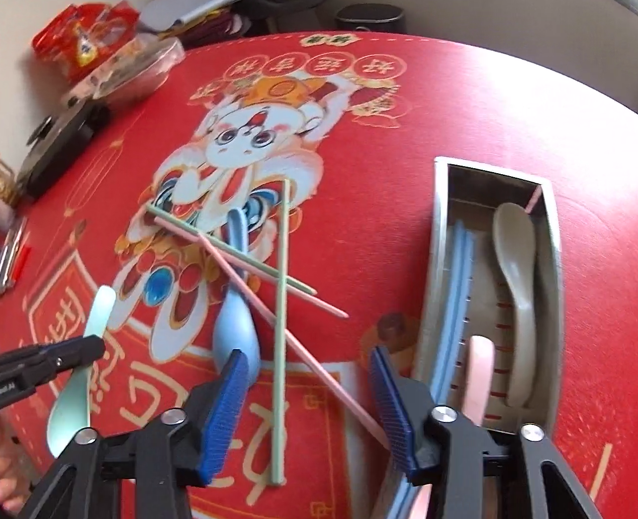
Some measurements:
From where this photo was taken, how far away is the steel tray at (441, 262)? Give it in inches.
Looks like 7 inches.
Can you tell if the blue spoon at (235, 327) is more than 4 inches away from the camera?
yes
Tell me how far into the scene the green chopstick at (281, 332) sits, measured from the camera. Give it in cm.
20 centimeters.
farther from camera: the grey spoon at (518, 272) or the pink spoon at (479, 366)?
The grey spoon, by depth.
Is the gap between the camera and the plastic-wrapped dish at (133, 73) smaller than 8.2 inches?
no
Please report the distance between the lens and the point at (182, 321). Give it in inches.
The point at (182, 321) sits about 9 inches away.
